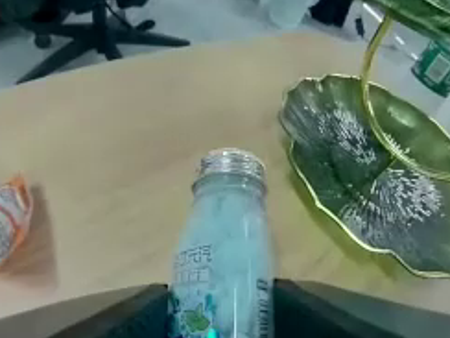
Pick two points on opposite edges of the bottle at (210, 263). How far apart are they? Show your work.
Physical size ≈ 3.6 cm
Endpoints: (174, 263), (272, 263)
Size in the image = 272 - 174 = 98 px
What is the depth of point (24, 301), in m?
0.140
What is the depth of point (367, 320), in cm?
6.1
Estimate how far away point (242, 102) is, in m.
0.306
